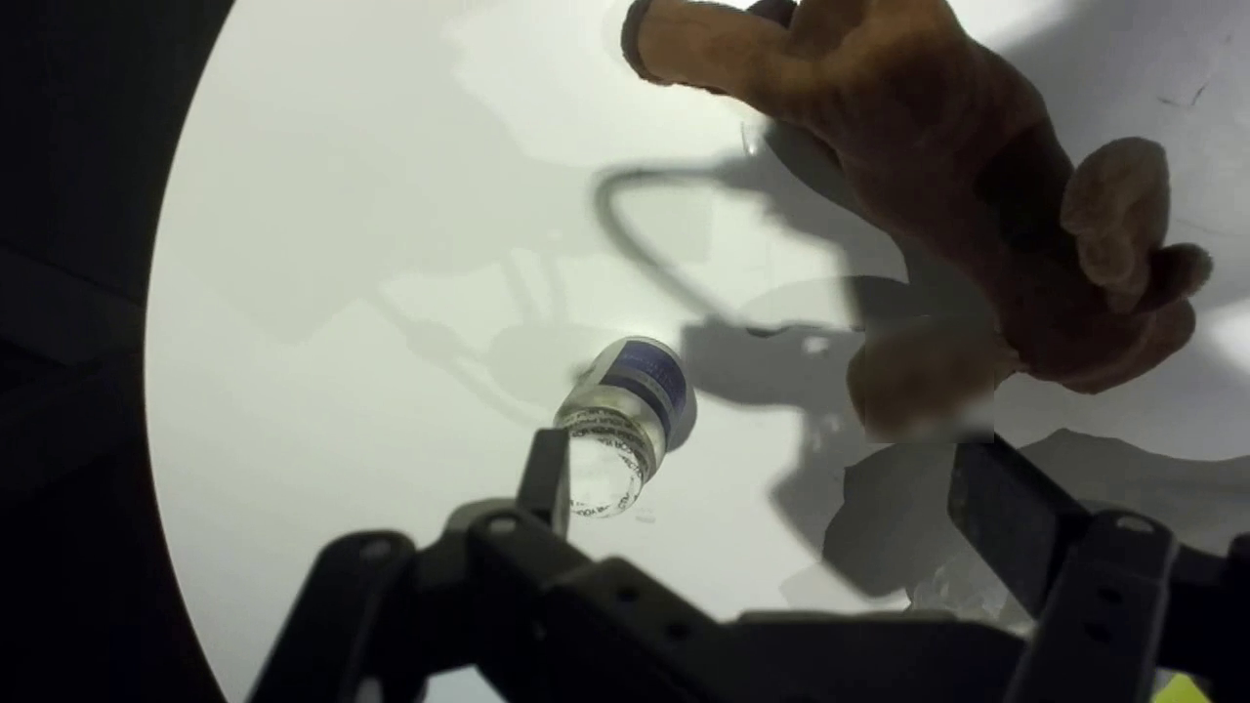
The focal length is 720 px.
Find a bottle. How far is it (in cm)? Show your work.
Pixel: (622, 408)
Endpoints: (564, 401), (665, 451)
Apparent size = √((665 − 564)² + (451 − 401)²) = 113 px
Physical size ≈ 4.4 cm
Depth = focal length × physical size / apparent size = 720 × 4.4 / 113 = 28.0 cm
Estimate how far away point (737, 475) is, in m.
0.348
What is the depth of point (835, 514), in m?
0.343
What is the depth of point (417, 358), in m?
0.371
